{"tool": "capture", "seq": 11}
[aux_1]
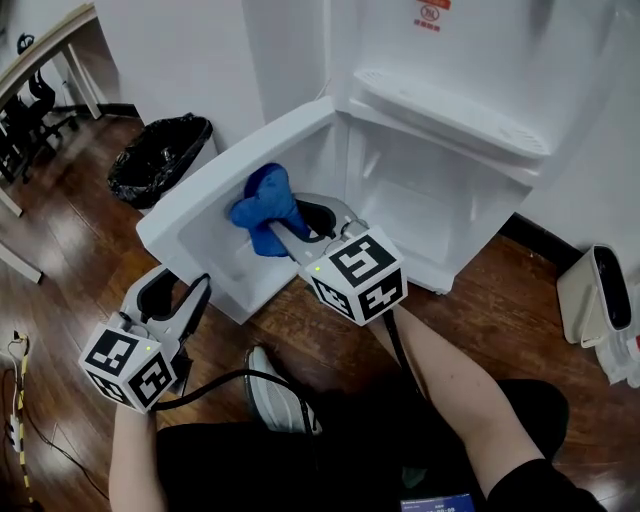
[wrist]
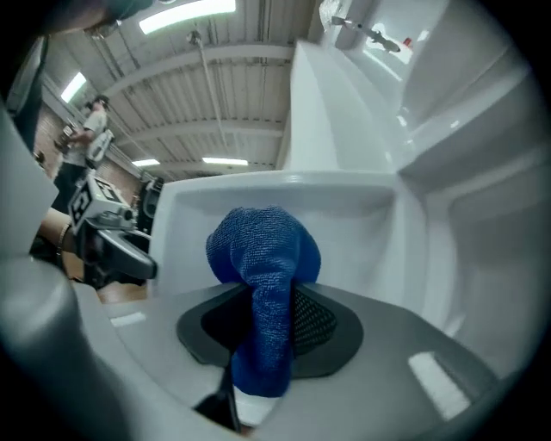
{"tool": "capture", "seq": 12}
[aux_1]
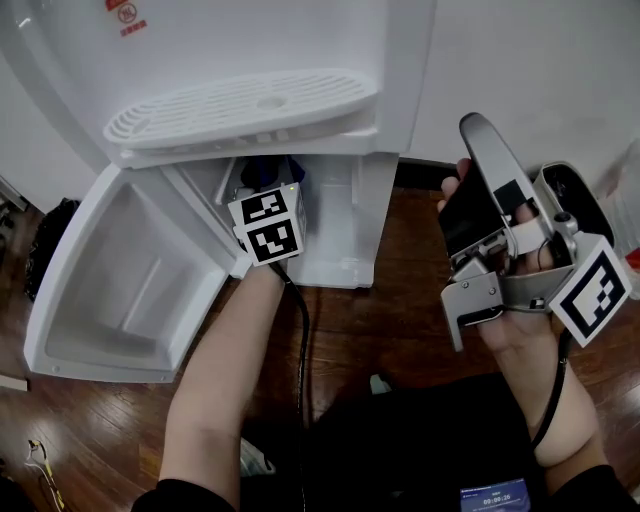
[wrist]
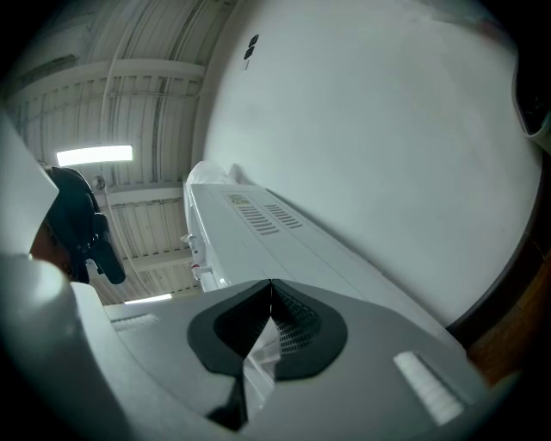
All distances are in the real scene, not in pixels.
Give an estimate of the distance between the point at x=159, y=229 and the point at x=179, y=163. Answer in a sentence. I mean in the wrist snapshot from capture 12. Measured point to point, the point at x=159, y=229 and the point at x=179, y=163 are 4.6 feet apart.
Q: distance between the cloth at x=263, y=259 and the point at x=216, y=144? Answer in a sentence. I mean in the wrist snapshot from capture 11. Measured point to point, the cloth at x=263, y=259 and the point at x=216, y=144 are 12.9 feet apart.
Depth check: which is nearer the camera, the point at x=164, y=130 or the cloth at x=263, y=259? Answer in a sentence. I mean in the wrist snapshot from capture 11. Of the point at x=164, y=130 and the cloth at x=263, y=259, the lower depth value goes to the cloth at x=263, y=259.
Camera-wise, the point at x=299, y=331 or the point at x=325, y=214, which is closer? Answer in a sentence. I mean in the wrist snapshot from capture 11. Of the point at x=299, y=331 and the point at x=325, y=214, the shallower in depth is the point at x=299, y=331.
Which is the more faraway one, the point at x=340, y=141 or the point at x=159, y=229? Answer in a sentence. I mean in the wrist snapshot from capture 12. Between the point at x=159, y=229 and the point at x=340, y=141, the one that lies farther from the camera is the point at x=159, y=229.
